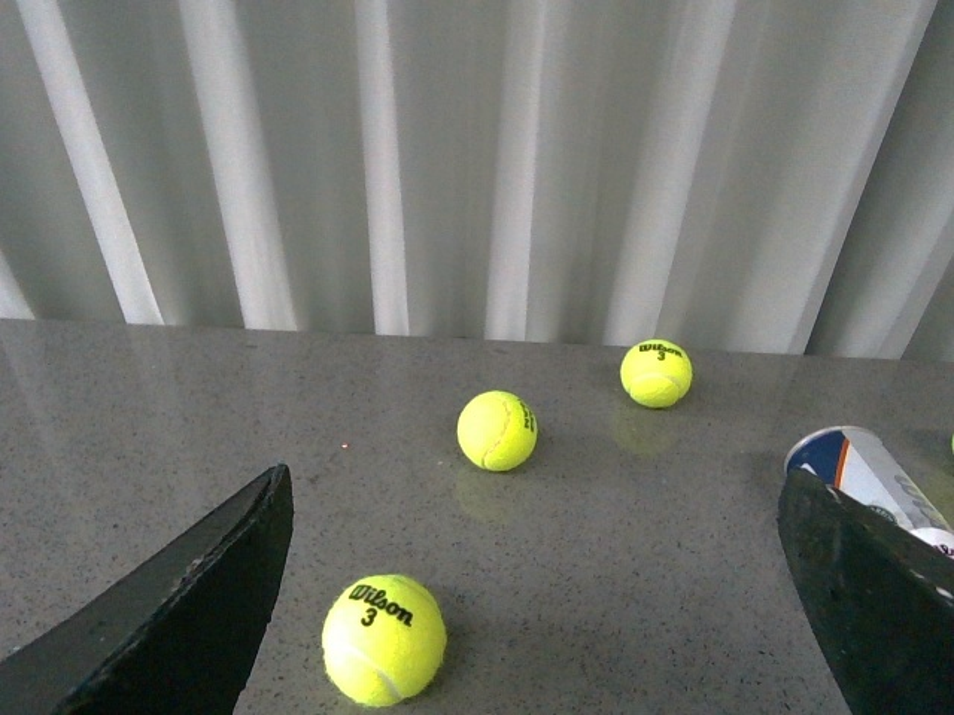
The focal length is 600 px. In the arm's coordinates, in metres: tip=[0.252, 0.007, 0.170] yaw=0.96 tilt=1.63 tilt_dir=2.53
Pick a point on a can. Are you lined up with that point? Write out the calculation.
Can: pixel (868, 466)
Where the gripper would land if it went straight down: below the picture
Error right in the picture ≈ 0.248 m
Error up in the picture ≈ 0.228 m
Picture right, in the arm's axes = (cos(yaw), sin(yaw)) = (cos(0.96), sin(0.96)) = (0.574, 0.819)
Picture up, in the arm's axes = (-sin(yaw), cos(yaw)) = (-0.819, 0.574)
Move = error right × picture right + error up × picture up = 0.248 × (0.574, 0.819) + 0.228 × (-0.819, 0.574) = (-0.044, 0.334) m
Goal = tip + move = (0.252, 0.007) + (-0.044, 0.334) = (0.208, 0.341) m
Distance to move = √((-0.044)² + 0.334²) = 0.337 m
Lined up (within 0.02 m)? 0.337 ≥ 0.02, so no
